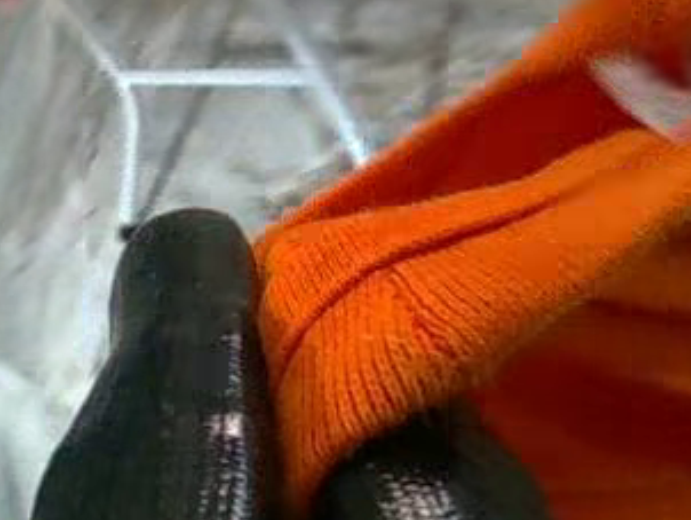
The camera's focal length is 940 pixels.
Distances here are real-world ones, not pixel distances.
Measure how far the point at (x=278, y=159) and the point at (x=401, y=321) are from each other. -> roughly 40.0 in
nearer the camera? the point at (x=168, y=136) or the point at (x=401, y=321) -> the point at (x=401, y=321)
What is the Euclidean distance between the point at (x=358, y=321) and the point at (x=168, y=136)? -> roughly 46.4 in
